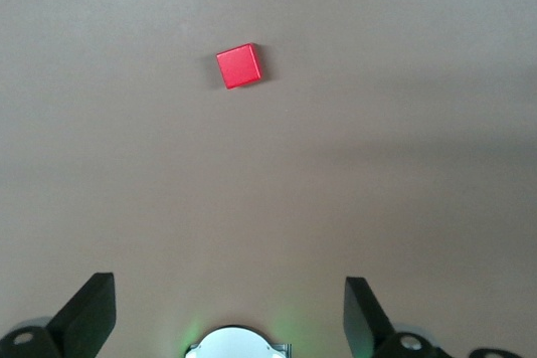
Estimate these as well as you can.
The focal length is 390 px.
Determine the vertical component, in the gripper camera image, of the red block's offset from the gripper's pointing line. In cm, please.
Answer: 15.1 centimeters up
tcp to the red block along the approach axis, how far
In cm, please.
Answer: 37.6 centimeters
